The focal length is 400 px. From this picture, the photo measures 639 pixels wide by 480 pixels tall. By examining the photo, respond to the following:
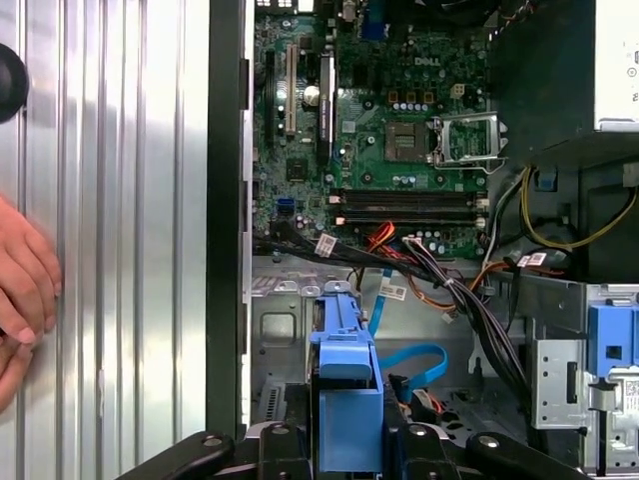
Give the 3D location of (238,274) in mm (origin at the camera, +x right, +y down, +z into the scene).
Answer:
(-48, 18, 242)

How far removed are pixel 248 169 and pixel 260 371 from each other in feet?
0.796

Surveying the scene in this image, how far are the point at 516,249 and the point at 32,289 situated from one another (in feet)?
1.579

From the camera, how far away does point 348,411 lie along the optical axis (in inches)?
5.10

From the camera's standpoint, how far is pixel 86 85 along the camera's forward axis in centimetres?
40.5

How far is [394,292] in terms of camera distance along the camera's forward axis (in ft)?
1.194

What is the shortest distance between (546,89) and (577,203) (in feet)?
0.524

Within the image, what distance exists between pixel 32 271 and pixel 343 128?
1.087 feet

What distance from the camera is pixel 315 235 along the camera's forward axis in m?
0.397

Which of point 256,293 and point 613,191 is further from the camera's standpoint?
point 613,191

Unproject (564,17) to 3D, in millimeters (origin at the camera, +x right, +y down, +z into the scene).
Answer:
(191, -175, 303)

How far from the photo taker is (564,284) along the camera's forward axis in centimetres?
28.1

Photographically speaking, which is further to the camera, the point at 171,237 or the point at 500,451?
the point at 171,237

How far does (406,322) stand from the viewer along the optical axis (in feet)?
1.383

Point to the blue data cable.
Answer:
(435, 373)

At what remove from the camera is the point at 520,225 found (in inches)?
16.37

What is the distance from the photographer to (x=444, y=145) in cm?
39.9

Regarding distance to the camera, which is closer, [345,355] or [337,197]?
[345,355]
